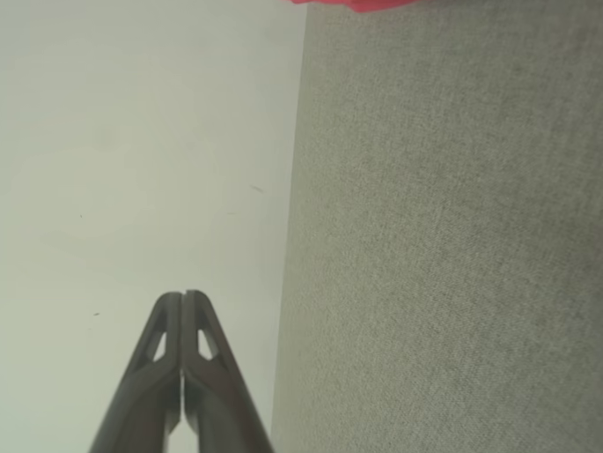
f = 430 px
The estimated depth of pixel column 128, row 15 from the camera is 391 millimetres.
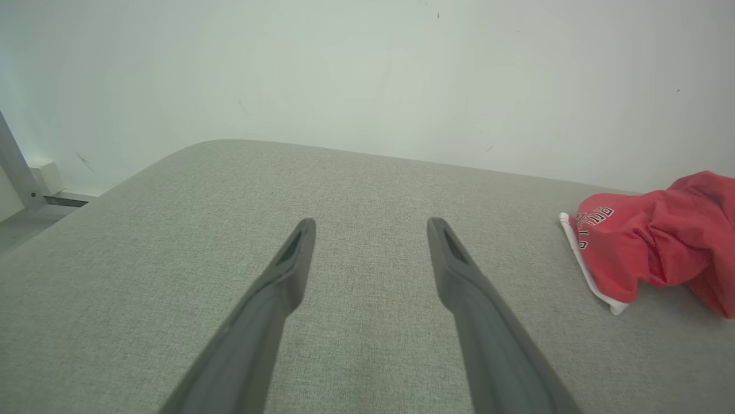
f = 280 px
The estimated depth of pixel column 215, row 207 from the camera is 301 millimetres.
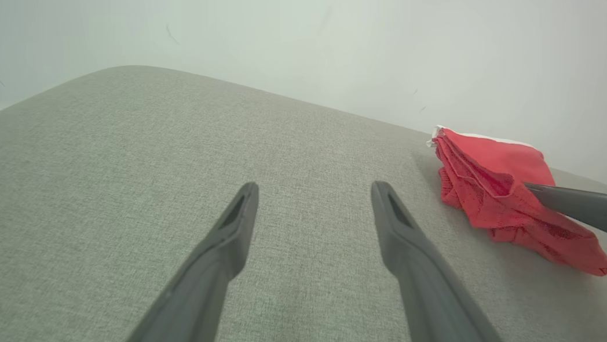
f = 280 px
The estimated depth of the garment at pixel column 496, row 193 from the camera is 246 millimetres.
